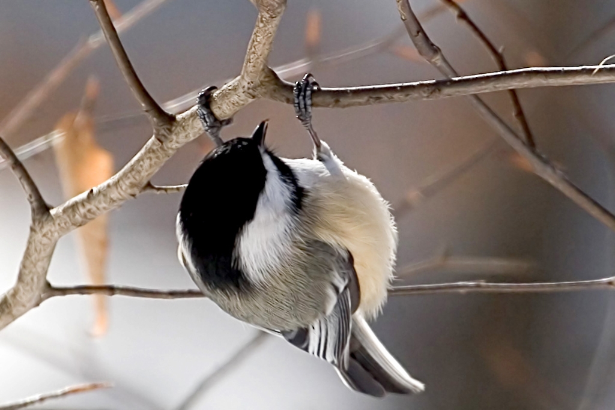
In this image, is the bird hanging upside down at (295, 247) narrower than 3.4 centimeters?

No.

Tell me the actual length of the dried leaf at (81, 179).

6.6 centimeters.

What's the depth to the dried leaf at (81, 179)?

21.6 centimeters.

Find the real distance, not the image one, between the dried leaf at (81, 179) and the bird hanging upside down at (295, 247).

6.0 centimeters.

